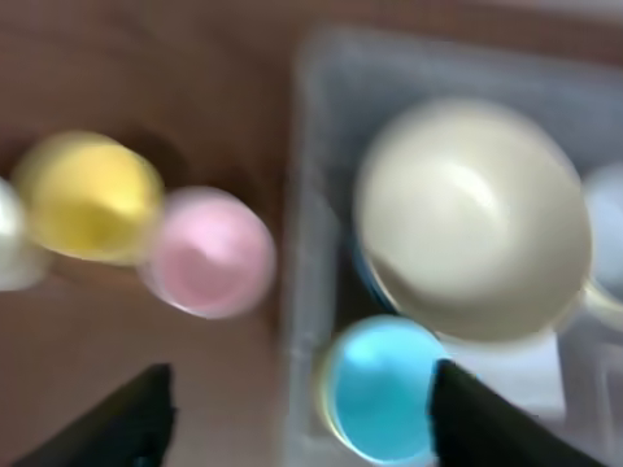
The distance between the lens and the round pink cup is 30.7 cm.
Side to side, the width of the round pink cup is about 7.8 cm.
